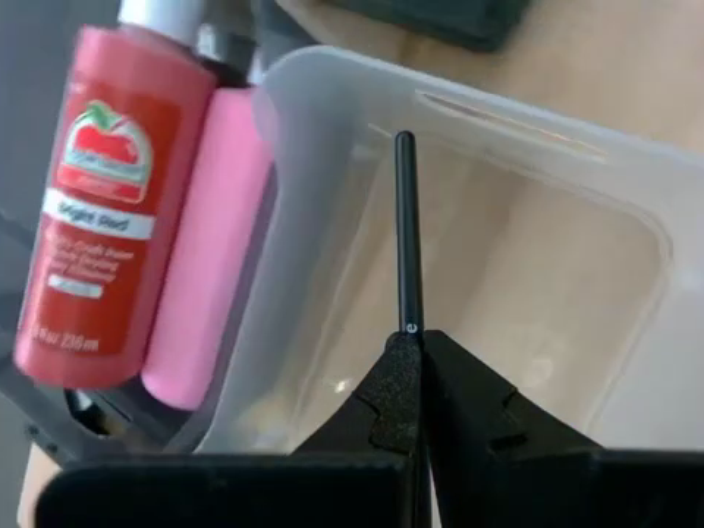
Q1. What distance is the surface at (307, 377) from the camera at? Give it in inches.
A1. Approximately 9.3 inches.

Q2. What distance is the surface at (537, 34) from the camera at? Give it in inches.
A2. Approximately 6.8 inches.

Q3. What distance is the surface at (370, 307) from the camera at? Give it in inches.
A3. Approximately 8.5 inches.

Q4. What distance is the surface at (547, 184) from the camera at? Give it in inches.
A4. Approximately 6.9 inches.

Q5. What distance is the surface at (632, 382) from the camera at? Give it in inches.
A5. Approximately 6.6 inches.

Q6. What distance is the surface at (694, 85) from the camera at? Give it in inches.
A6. Approximately 6.0 inches.

